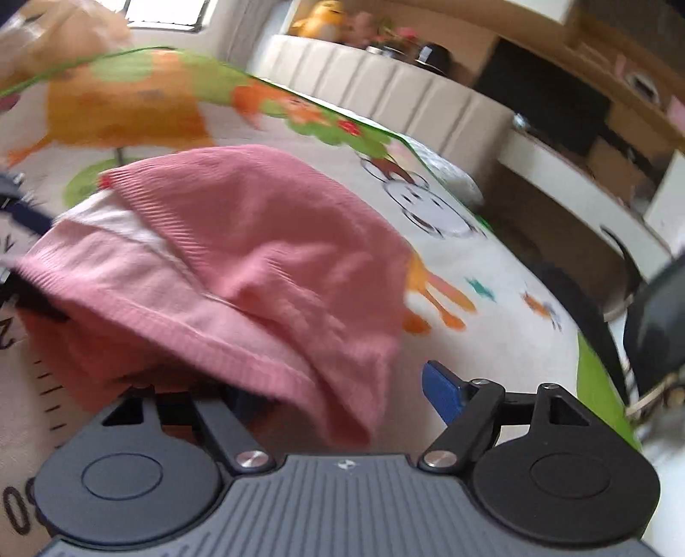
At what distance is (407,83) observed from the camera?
118.8 centimetres

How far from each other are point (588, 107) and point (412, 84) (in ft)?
3.12

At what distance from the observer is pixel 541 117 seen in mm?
1246

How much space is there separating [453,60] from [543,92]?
0.59 meters

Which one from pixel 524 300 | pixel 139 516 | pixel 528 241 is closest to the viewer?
pixel 139 516

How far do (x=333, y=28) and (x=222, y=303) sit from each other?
2210mm

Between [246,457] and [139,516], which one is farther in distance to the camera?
[246,457]

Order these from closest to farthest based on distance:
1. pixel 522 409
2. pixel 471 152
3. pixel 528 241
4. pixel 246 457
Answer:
pixel 246 457 < pixel 522 409 < pixel 471 152 < pixel 528 241

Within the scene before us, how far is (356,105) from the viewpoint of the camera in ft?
4.57

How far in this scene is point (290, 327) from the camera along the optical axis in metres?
0.11

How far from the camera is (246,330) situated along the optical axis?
0.10m

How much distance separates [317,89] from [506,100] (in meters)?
1.04

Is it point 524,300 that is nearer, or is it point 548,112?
point 524,300

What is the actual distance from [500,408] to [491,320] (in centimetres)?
22.5

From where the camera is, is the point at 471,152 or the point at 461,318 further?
the point at 471,152

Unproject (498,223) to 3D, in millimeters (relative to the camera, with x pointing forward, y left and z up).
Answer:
(1445, -737, 351)

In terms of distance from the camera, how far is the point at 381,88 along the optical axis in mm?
1280

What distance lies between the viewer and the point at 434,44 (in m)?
1.46

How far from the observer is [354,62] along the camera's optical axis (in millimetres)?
1357

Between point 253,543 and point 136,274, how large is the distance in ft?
0.29

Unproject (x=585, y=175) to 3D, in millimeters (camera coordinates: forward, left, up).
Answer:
(951, -926, 470)

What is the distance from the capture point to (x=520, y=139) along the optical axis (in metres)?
1.02

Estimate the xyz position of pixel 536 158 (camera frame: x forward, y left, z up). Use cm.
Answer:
(101.7, -72.5, 52.9)
